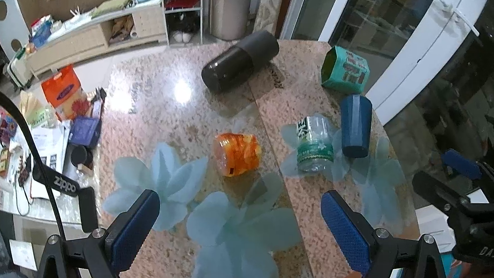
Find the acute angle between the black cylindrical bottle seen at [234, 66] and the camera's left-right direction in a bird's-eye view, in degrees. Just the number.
48
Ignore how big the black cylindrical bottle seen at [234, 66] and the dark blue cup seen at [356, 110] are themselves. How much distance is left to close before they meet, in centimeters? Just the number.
17.4
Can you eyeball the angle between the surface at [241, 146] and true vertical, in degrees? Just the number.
66
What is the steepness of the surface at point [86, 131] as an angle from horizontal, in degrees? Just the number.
3
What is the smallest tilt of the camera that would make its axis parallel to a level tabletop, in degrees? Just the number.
62
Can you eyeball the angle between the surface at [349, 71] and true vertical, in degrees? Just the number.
28
